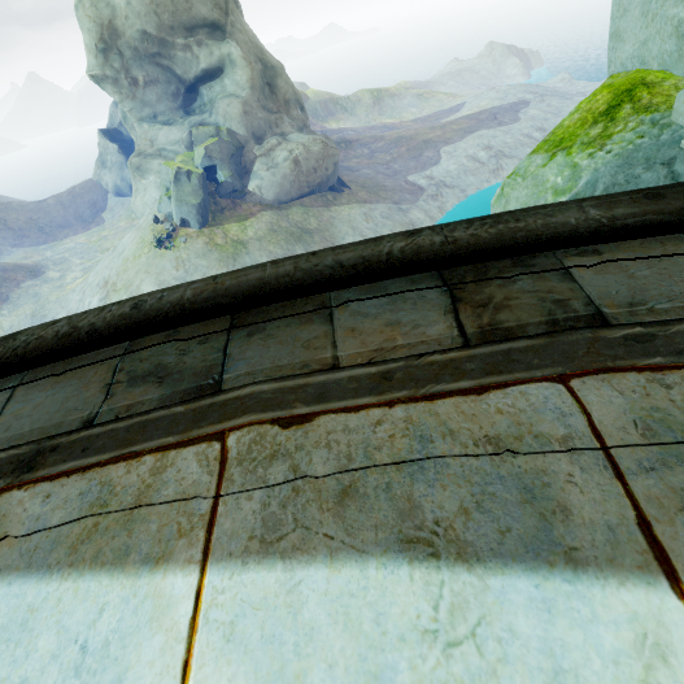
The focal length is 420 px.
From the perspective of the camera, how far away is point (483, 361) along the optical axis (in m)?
1.29

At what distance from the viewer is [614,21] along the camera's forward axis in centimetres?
376

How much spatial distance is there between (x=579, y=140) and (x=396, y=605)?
383 centimetres

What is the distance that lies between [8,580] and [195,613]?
547mm

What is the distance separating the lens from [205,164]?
30988mm

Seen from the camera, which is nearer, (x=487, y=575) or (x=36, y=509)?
(x=487, y=575)

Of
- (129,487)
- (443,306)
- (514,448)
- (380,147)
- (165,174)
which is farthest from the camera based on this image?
(380,147)

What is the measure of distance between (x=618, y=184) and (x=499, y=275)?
2501 mm

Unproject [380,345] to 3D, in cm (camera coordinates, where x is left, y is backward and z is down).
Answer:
(-13, -144, 1)

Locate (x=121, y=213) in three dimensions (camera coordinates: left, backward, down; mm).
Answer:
(28506, -51797, -16674)

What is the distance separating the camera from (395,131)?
173 feet

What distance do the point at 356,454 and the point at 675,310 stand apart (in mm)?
1053

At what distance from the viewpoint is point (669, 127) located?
10.1ft

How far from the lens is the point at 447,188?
40.0 meters

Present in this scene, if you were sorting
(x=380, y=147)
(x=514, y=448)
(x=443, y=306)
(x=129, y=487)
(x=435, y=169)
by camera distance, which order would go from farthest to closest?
(x=380, y=147)
(x=435, y=169)
(x=443, y=306)
(x=129, y=487)
(x=514, y=448)

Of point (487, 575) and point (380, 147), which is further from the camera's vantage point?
point (380, 147)

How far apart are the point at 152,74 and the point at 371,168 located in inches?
841

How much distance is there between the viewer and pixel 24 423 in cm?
152

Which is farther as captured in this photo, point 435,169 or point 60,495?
point 435,169

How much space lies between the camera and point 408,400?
1226mm

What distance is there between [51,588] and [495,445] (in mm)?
1130

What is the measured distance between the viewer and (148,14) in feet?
102

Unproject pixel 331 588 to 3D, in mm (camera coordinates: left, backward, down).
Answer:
(23, -874, 504)
